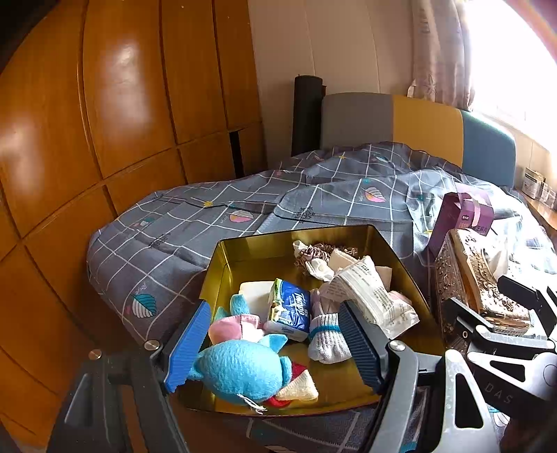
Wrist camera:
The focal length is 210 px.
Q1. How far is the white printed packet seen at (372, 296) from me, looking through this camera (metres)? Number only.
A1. 0.21

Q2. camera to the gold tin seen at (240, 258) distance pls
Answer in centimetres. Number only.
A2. 38

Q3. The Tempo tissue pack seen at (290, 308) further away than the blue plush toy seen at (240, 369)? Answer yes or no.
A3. yes

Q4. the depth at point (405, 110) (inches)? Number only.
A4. 29

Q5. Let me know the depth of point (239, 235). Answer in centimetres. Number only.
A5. 47

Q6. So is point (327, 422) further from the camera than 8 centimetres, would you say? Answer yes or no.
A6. yes

